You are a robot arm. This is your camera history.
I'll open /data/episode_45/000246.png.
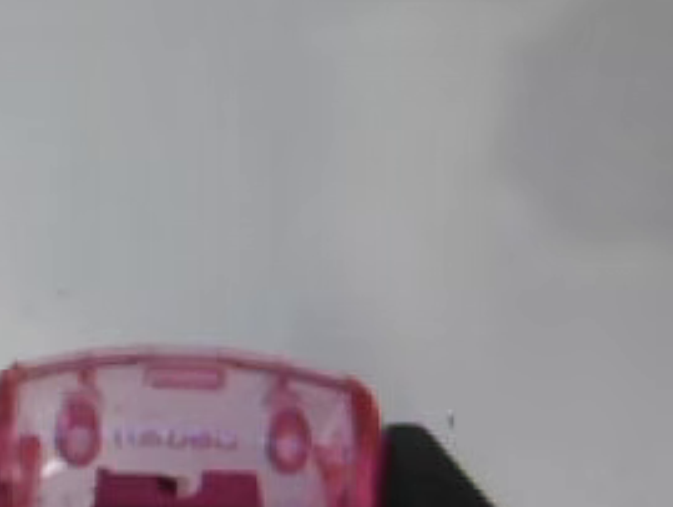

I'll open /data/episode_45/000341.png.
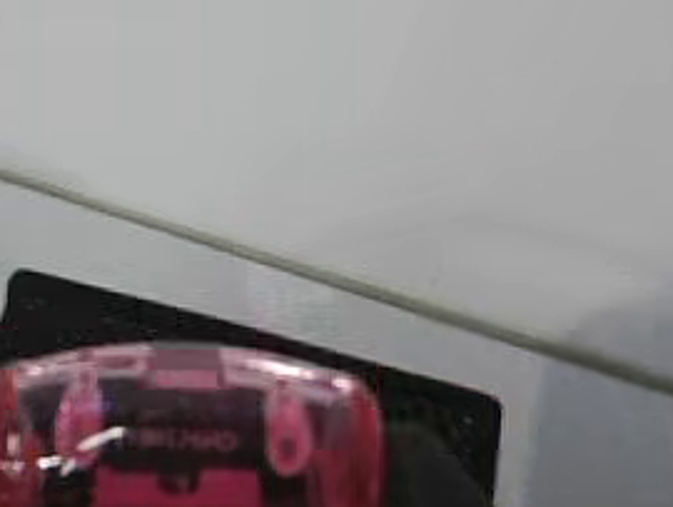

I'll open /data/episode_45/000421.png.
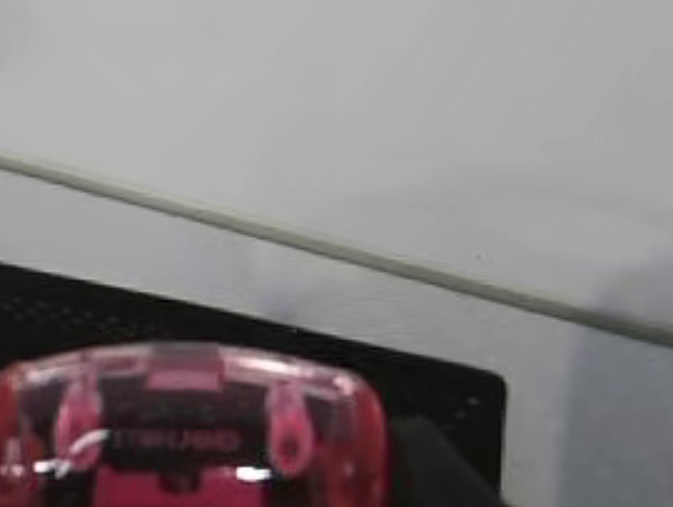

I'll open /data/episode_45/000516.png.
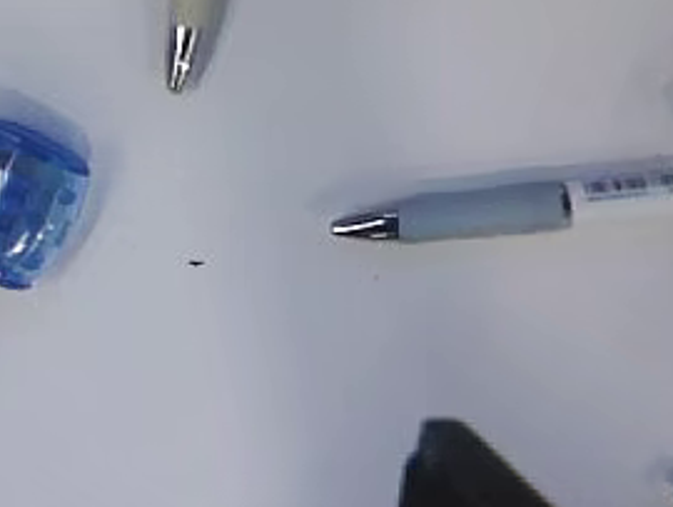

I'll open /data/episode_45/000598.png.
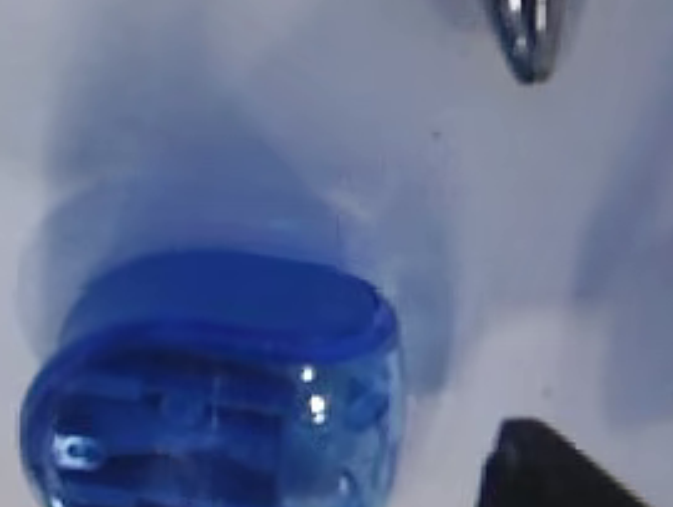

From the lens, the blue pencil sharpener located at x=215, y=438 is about 13 centimetres away.
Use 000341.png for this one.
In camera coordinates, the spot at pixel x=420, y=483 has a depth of 10 centimetres.
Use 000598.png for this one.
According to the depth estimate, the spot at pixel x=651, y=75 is 12 centimetres from the camera.
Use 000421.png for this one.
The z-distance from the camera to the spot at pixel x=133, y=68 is 30 centimetres.
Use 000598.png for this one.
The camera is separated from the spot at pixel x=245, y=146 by 13 centimetres.
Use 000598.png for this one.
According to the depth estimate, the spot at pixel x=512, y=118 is 13 centimetres from the camera.
